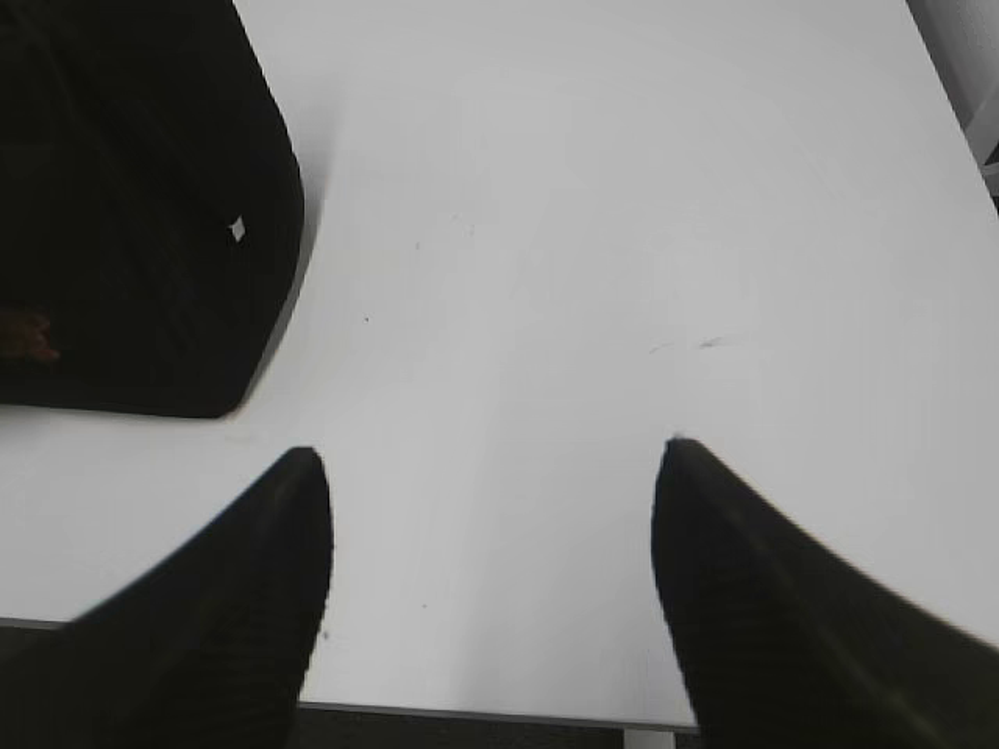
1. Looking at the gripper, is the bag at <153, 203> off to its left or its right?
left
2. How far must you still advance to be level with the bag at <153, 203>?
~20.6 cm
